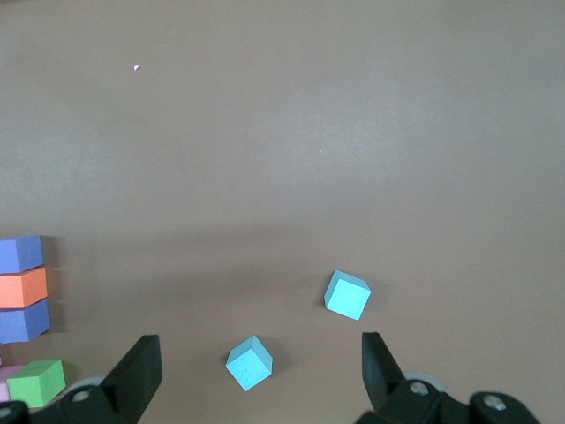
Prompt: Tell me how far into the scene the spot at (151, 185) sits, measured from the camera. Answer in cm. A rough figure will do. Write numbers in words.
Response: sixty-four centimetres

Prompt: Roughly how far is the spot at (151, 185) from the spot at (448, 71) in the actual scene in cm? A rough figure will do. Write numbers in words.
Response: fifty-eight centimetres

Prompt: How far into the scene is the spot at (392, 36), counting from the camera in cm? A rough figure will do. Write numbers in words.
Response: sixty centimetres

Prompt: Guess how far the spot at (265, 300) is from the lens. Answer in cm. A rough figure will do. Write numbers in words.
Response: sixty-six centimetres

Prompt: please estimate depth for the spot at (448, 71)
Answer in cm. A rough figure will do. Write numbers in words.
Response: sixty-one centimetres

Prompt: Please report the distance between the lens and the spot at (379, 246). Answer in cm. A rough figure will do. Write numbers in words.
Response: sixty-four centimetres

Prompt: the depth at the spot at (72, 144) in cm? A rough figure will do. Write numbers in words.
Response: sixty-four centimetres

